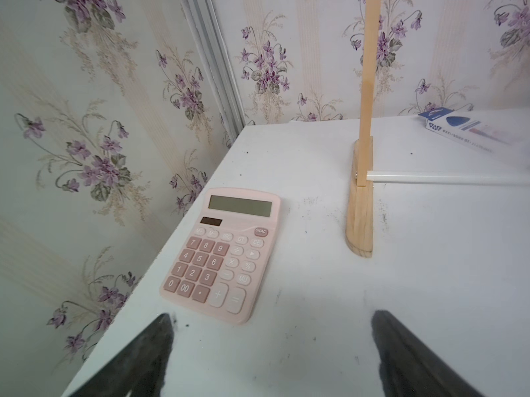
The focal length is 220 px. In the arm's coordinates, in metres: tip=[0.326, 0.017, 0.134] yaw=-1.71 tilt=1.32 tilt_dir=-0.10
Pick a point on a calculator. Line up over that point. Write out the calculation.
Calculator: at (226, 255)
Spot straight below the gripper: (304, 389)
Gap right in the image ≈ -0.079 m
Gap up in the image ≈ 0.119 m
Image right, in the arm's axes = (cos(yaw), sin(yaw)) = (cos(-1.71), sin(-1.71)) = (-0.139, -0.990)
Image up, in the arm's axes = (-sin(yaw), cos(yaw)) = (0.990, -0.139)
Move = gap right × image right + gap up × image up = -0.079 × (-0.139, -0.990) + 0.119 × (0.990, -0.139) = (0.129, 0.062) m
New position = tip + move = (0.326, 0.017) + (0.129, 0.062) = (0.455, 0.079) m
Distance to move = √(0.129² + 0.062²) = 0.143 m
Already lined up (within 0.02 m)? 0.143 ≥ 0.02, so no
